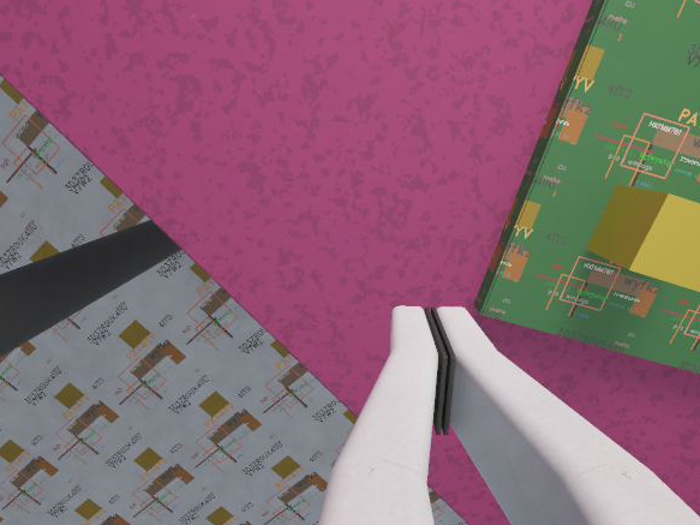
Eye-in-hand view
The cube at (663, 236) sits 160 millimetres from the camera.
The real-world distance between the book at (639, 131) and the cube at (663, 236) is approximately 54 millimetres.
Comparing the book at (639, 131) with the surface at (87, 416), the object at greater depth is the surface at (87, 416).
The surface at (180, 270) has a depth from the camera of 980 millimetres.
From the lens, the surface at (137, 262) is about 710 millimetres away.
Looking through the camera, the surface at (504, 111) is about 192 millimetres away.
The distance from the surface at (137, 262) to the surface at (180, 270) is 273 millimetres.
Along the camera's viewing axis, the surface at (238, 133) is 200 millimetres out.
